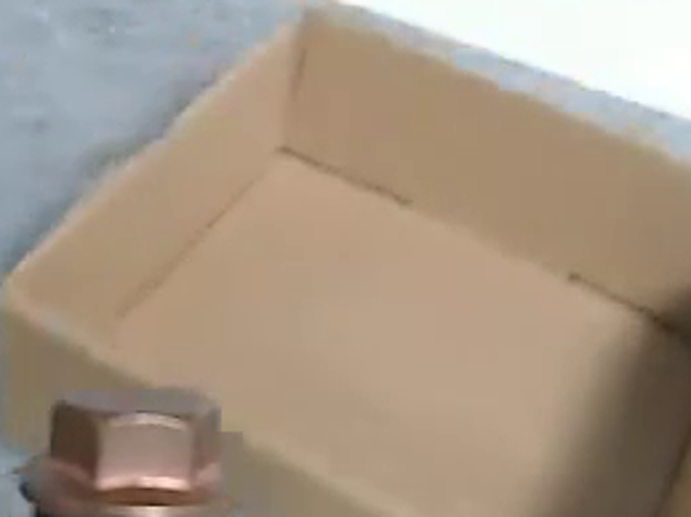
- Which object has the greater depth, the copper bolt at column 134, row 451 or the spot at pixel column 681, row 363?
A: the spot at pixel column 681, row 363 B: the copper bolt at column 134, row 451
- A: the spot at pixel column 681, row 363
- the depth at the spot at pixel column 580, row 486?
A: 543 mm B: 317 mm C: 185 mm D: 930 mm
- B: 317 mm
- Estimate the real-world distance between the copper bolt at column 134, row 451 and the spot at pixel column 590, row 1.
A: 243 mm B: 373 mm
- B: 373 mm
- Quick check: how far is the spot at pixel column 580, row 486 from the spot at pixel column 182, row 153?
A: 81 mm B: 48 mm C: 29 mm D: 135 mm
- D: 135 mm
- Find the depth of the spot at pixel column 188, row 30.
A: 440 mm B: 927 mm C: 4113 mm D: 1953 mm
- A: 440 mm
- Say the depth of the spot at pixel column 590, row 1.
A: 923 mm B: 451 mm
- B: 451 mm
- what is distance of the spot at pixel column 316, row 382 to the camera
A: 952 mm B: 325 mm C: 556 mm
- B: 325 mm
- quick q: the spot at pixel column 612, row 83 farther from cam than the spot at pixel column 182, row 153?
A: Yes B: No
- A: Yes
